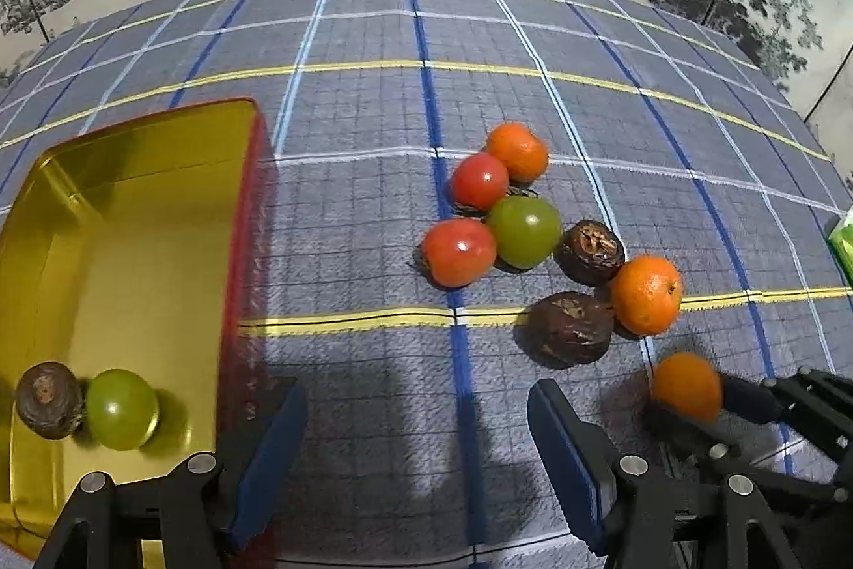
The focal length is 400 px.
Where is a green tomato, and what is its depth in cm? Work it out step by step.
Position in the image: (524, 227)
Edge pixels: (514, 195), (539, 263)
Size in pixels = sqrt((539 - 514)^2 + (263 - 195)^2) = 72 px
Actual size ≈ 3.5 cm
Depth = focal length * actual size / size in pixels = 400 * 3.5 / 72 = 19.4 cm
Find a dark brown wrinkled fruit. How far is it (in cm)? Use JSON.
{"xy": [589, 253], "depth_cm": 19.0}
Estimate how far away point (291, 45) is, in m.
0.30
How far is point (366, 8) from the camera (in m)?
0.35
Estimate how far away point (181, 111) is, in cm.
18.6
